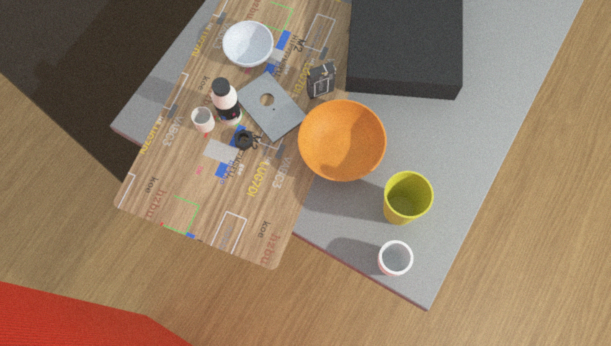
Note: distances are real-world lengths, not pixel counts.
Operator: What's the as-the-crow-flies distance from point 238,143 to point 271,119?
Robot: ~0.079 metres
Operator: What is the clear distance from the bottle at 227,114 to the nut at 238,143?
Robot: ~0.022 metres
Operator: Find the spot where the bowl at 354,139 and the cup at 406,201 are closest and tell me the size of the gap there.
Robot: ~0.042 metres
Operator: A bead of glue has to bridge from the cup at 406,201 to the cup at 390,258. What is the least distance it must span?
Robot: ~0.033 metres
